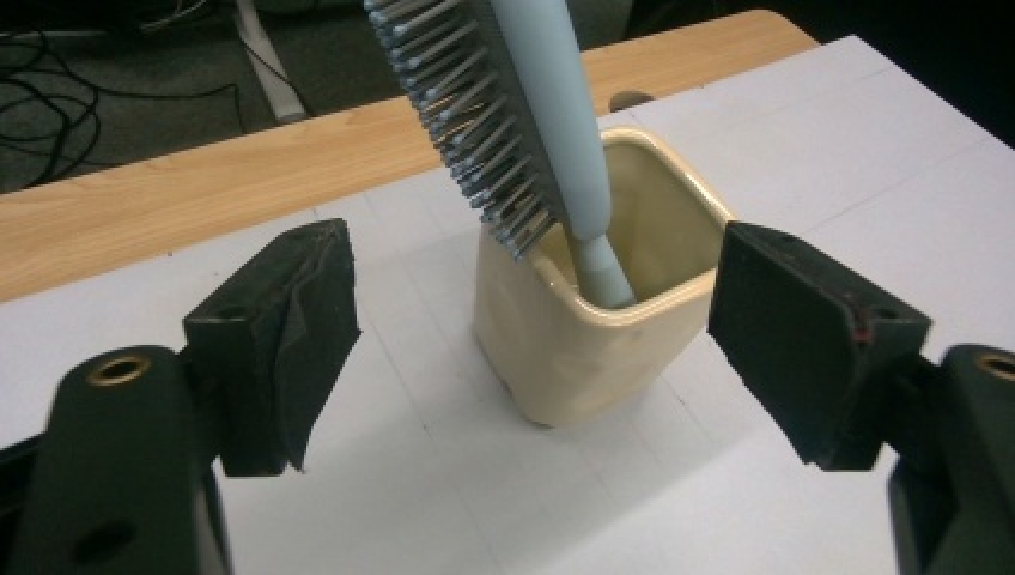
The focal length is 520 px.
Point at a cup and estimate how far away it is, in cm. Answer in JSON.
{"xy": [587, 315], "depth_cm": 16.3}
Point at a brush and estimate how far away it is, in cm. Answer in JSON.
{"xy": [527, 123], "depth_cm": 12.5}
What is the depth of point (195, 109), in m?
1.299
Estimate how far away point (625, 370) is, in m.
0.200
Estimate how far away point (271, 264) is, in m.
0.085
